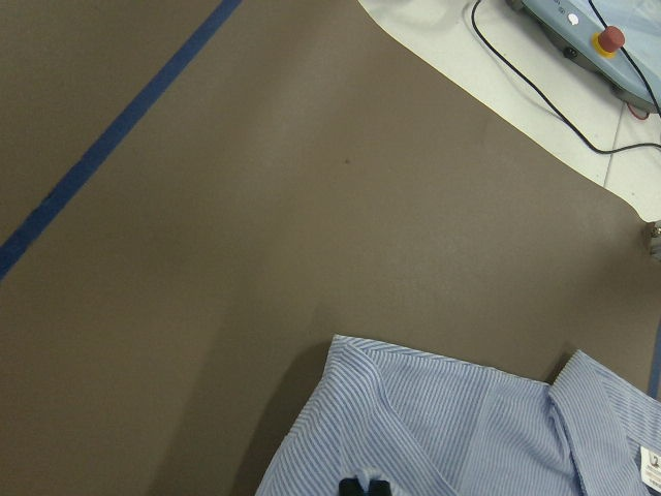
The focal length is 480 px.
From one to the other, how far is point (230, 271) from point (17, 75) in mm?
155

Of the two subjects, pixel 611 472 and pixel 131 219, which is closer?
pixel 131 219

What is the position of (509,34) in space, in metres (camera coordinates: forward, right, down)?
(0.579, 0.216, -0.261)

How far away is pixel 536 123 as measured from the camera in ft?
1.809

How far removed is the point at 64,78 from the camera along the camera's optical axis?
0.870ft

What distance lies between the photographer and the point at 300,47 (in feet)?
1.080

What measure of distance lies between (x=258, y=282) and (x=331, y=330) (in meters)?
0.050

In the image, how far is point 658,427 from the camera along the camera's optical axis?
1.111ft

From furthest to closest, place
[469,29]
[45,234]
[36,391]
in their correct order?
1. [469,29]
2. [45,234]
3. [36,391]

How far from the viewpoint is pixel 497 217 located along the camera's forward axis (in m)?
0.348

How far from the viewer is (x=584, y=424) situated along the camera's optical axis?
0.313 metres

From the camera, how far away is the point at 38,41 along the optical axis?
0.266 meters

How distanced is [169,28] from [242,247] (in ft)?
0.482

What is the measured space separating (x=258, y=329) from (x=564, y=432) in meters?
0.209

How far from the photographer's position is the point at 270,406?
252mm

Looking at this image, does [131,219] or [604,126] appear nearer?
[131,219]

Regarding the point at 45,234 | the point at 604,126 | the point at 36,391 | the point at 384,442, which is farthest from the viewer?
the point at 604,126

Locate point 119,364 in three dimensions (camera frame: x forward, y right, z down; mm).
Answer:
(233, -103, 55)

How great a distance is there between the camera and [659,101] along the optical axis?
594 mm

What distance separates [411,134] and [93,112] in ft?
0.668

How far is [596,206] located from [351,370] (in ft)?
0.857

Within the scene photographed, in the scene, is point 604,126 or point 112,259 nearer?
point 112,259

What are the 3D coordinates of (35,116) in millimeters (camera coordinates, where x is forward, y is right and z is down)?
(254, -156, -71)
